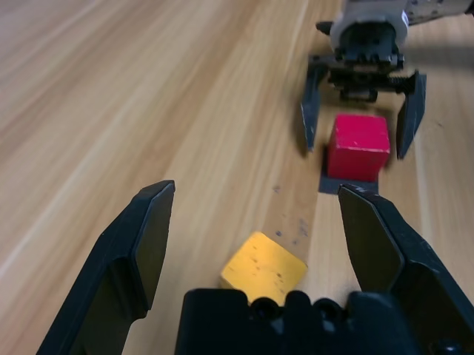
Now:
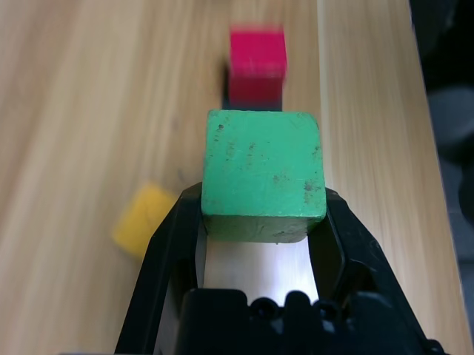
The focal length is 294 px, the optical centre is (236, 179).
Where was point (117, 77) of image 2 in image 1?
[230, 147]
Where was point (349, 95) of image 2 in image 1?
[451, 178]
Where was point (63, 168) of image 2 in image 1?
[177, 214]
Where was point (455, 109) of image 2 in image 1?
out of view
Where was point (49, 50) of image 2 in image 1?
[181, 124]
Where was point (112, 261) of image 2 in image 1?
hidden
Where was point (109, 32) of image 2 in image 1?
[228, 113]
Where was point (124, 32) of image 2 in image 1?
[240, 114]
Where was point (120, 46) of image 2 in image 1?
[235, 124]
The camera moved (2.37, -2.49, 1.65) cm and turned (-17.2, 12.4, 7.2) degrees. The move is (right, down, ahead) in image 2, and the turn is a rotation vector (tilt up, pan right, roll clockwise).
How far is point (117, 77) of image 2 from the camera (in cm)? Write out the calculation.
In image 1: (230, 147)
Lens distortion: small
Without the rotation = (230, 147) rotated by (17.2, -12.4, -7.2) degrees = (151, 54)
Disparity in x = 151 − 117 = 34 px
Pixels from centre = 151 − 236 = -85 px
Depth = (focal length × move right − pixels from centre × move ahead) ÷ disparity = (294 × 2.37 − (-85) × 1.65) ÷ 34 = (696.78 − (-140.25)) ÷ 34 = 837.03 ÷ 34 = 24.6 cm
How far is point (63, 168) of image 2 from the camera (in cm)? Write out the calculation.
In image 1: (177, 214)
Lens distortion: small
Without the rotation = (177, 214) rotated by (17.2, -12.4, -7.2) degrees = (105, 136)
Disparity in x = 105 − 63 = 42 px
Pixels from centre = 105 − 236 = -131 px
Depth = (focal length × move right − pixels from centre × move ahead) ÷ disparity = (294 × 2.37 − (-131) × 1.65) ÷ 42 = (696.78 − (-216.15)) ÷ 42 = 912.93 ÷ 42 = 21.7 cm
